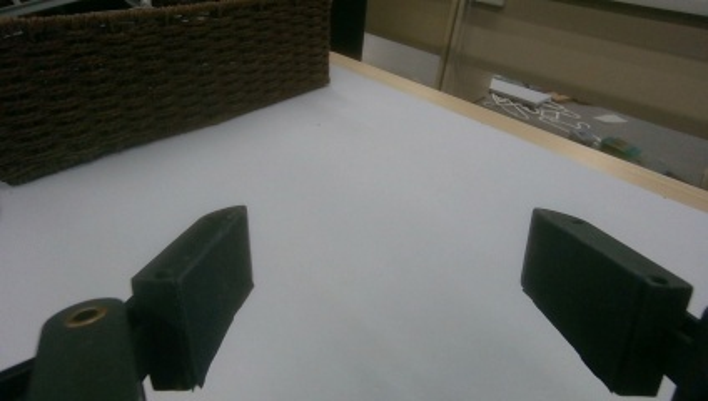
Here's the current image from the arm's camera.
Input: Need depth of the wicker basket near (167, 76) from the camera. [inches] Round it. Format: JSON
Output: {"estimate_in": 14}
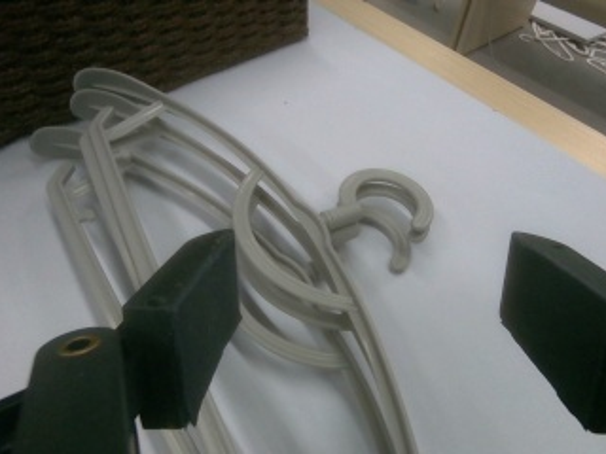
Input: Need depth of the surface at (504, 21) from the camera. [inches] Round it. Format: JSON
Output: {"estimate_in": 71}
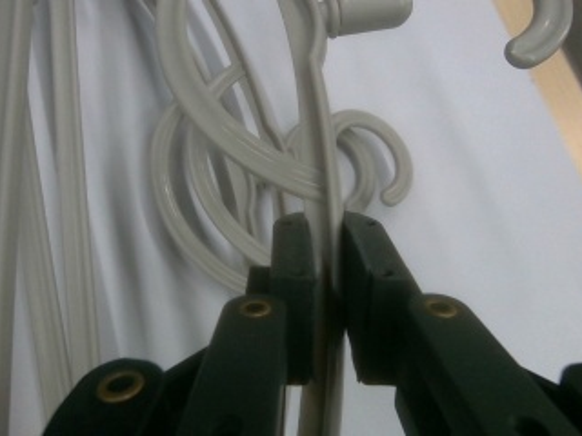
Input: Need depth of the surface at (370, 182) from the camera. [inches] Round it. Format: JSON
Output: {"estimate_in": 10}
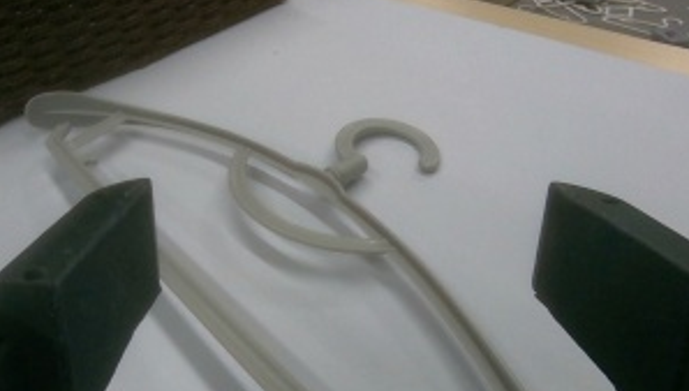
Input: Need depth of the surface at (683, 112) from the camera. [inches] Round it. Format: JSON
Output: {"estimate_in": 14}
